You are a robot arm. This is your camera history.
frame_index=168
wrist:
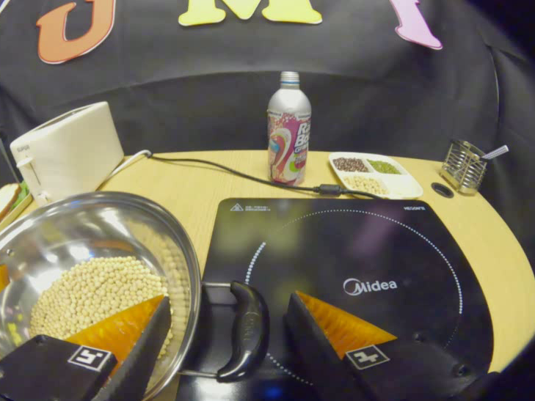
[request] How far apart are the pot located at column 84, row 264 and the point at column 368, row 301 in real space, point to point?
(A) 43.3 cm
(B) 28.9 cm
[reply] B
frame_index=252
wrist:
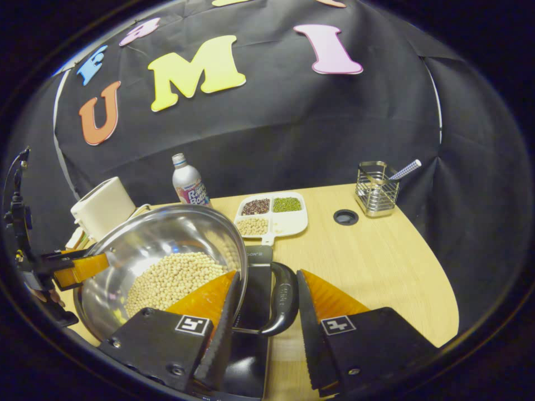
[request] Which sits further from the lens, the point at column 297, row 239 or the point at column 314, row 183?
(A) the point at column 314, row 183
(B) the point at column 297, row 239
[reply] A
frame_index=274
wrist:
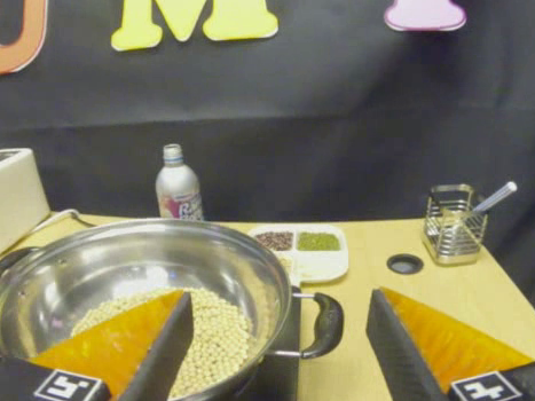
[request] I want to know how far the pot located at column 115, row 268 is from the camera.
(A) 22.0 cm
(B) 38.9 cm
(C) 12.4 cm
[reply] B
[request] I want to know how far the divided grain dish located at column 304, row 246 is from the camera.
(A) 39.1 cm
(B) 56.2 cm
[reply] B
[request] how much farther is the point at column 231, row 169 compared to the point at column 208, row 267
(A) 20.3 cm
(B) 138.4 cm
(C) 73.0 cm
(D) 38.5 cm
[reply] D
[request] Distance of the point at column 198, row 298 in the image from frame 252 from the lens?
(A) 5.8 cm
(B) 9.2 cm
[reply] B
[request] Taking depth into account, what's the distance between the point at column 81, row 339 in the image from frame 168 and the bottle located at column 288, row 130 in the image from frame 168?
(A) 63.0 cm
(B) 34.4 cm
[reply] B
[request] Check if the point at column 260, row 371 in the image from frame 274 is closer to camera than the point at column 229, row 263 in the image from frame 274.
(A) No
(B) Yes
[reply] B
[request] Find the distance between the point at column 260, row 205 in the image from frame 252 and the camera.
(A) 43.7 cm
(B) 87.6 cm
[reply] A
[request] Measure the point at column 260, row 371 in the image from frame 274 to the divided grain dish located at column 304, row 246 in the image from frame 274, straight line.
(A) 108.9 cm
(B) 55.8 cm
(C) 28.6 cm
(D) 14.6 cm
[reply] C
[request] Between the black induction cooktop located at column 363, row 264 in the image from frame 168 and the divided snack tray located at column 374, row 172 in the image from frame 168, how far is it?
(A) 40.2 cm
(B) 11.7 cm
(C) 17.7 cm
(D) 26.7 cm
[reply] D
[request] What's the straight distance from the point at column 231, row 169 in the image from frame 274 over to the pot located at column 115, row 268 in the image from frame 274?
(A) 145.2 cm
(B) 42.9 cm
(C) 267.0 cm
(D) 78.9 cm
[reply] B
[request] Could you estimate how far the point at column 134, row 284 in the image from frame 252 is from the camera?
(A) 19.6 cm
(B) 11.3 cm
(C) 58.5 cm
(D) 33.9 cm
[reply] A
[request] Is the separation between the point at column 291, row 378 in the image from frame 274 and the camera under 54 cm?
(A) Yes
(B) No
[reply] A
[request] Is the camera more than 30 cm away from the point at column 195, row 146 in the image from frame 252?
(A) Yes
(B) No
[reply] A
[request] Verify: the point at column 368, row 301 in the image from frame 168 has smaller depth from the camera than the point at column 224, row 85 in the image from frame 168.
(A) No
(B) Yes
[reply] B
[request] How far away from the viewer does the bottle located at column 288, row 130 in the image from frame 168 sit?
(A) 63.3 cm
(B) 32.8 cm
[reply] B
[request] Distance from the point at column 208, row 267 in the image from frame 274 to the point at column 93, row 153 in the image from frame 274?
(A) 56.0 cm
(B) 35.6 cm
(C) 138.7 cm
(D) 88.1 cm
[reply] A
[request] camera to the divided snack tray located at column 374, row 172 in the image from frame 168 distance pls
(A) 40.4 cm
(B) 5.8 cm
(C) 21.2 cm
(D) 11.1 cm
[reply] A
